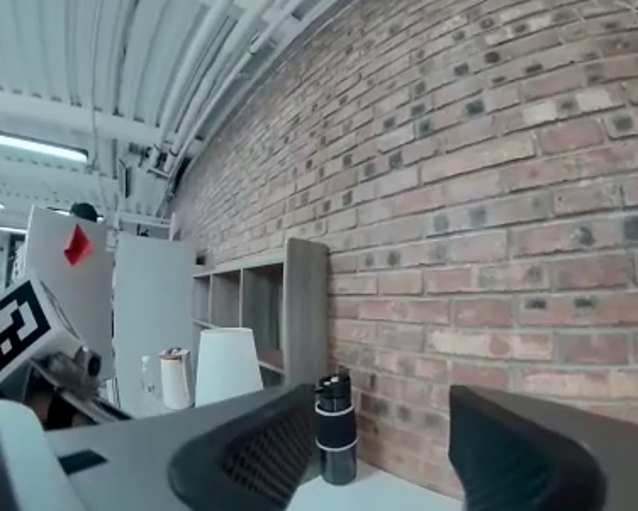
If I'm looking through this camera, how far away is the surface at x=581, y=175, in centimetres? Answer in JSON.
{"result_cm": 26.4}
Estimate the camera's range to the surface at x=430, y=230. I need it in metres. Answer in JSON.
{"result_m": 0.484}
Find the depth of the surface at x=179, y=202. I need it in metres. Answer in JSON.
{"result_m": 3.198}
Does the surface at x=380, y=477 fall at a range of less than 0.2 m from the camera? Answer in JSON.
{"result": false}
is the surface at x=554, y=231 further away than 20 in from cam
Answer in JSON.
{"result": false}
